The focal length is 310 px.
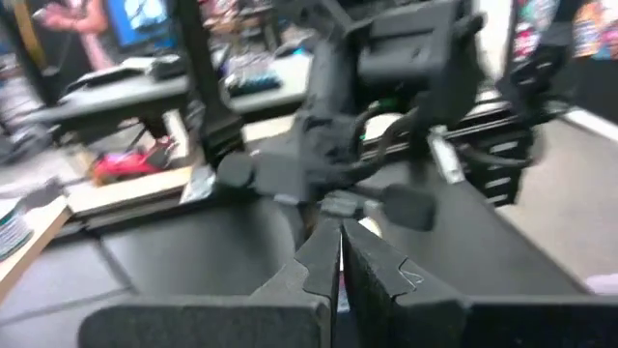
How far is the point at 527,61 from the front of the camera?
565 mm

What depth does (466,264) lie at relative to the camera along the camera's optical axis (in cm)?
36.6

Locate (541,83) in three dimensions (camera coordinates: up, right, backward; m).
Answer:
(0.171, 0.420, -0.565)

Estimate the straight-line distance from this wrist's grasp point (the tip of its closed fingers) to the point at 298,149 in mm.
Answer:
95

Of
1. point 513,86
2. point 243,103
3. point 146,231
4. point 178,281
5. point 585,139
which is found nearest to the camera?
point 178,281

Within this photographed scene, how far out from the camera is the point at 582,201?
4.926ft

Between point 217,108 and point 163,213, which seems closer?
point 217,108

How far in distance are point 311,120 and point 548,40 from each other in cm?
53.3

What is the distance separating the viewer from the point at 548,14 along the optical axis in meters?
0.529

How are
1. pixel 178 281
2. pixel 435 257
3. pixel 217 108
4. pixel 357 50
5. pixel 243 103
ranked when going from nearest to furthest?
pixel 357 50
pixel 435 257
pixel 178 281
pixel 217 108
pixel 243 103

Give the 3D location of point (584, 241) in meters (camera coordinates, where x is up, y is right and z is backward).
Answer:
(-0.273, 1.164, -1.319)

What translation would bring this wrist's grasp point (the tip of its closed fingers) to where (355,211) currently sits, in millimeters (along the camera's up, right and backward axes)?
(-8, 25, -143)

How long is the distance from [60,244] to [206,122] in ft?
1.129

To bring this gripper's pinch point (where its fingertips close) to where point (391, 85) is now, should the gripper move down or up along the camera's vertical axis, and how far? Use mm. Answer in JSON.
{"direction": "up", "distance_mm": 82}

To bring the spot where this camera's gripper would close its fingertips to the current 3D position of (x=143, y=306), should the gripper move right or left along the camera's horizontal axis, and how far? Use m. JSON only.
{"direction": "left", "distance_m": 0.029}

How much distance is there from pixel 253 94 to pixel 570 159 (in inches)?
74.72

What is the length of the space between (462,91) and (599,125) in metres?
2.521

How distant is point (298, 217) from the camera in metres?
0.264

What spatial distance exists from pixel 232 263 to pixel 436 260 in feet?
0.876

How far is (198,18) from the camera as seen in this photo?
0.408 m

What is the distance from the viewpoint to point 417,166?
556 mm

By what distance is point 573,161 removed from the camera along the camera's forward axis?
176.6 centimetres

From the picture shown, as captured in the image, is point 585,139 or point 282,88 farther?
point 585,139

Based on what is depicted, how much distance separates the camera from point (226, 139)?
1.668ft

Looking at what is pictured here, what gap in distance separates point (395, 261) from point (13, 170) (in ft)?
13.610

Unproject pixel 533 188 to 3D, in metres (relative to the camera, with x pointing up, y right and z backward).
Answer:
(-0.063, 1.172, -1.638)
